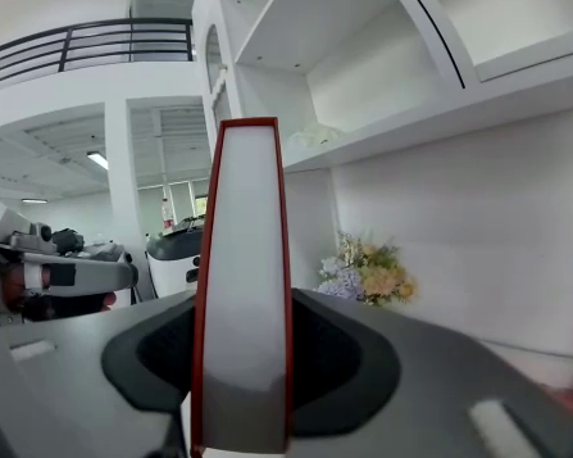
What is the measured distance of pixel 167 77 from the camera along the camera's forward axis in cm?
137.8

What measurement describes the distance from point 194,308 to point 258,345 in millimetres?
32

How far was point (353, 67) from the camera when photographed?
39.1cm

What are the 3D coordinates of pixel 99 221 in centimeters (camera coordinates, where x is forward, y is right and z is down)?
(371.6, -485.4, -2.1)

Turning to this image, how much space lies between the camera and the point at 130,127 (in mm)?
1369

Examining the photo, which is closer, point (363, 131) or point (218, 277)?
point (218, 277)

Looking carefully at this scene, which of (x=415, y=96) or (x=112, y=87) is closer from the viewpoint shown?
(x=415, y=96)

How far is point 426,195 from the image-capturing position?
0.381 meters

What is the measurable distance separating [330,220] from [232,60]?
537 mm

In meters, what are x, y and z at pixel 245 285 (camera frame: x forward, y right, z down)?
(0.082, -0.017, 0.024)

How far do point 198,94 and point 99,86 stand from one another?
1.044m

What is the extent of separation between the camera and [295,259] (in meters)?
0.532

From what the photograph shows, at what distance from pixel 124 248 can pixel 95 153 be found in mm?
2057

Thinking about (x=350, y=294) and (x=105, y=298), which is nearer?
(x=105, y=298)

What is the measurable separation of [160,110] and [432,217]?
2.685 m

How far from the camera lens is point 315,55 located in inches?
16.74

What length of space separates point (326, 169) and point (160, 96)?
1.935 metres

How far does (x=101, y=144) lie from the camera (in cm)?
209.1

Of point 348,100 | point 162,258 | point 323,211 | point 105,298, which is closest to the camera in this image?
point 105,298

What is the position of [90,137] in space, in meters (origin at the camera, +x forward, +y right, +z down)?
(1.822, -2.940, -1.287)

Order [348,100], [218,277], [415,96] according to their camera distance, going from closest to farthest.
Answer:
[218,277] < [415,96] < [348,100]

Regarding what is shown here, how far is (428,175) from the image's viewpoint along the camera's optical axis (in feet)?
1.192

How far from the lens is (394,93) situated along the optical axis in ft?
1.132
